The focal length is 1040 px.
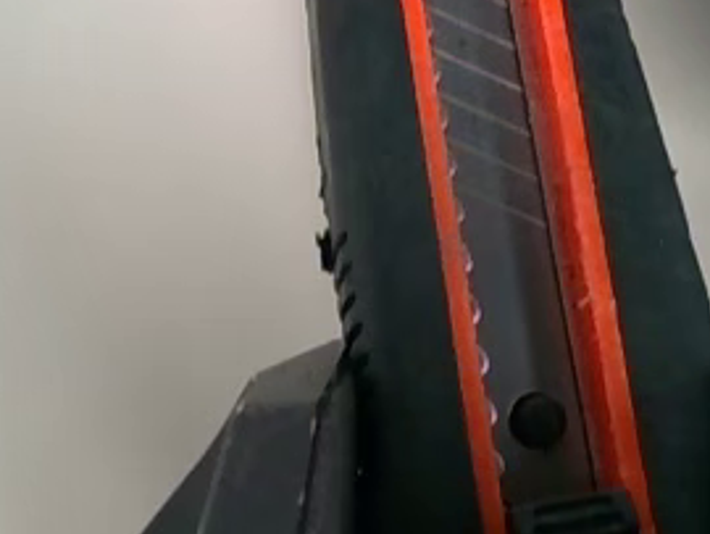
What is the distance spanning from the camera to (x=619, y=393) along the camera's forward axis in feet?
0.291

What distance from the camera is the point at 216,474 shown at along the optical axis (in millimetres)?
72

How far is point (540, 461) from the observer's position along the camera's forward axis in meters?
0.089

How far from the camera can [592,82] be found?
0.102m

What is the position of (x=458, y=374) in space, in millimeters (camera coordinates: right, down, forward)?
(9, 9, 90)

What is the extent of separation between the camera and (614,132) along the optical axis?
10.0cm

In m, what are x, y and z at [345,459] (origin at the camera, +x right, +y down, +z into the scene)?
(-0.001, 0.015, 0.083)

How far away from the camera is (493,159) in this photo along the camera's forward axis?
0.102 metres

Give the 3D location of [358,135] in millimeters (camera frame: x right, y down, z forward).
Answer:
(1, -12, 100)

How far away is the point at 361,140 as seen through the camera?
0.328ft

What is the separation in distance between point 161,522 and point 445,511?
2.6 centimetres

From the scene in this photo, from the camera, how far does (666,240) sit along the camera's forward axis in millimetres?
95

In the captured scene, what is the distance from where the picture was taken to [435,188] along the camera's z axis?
0.098m

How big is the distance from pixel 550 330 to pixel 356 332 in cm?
1.8
